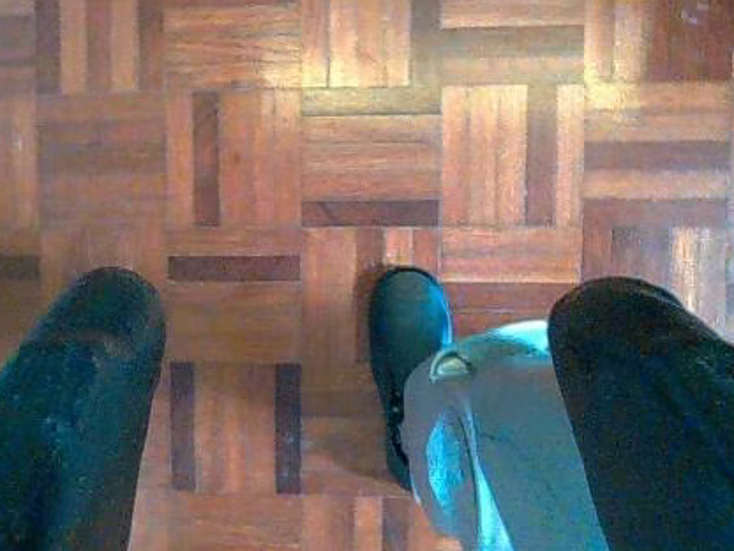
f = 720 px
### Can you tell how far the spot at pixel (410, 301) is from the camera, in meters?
0.634 m

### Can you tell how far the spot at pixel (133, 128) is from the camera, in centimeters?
64.2 cm

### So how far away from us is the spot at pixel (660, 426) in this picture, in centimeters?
7.8 cm

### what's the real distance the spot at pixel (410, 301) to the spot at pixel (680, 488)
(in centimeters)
55.9 cm

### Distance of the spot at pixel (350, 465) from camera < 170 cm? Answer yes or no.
Yes

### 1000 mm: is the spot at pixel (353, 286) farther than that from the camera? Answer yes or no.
No

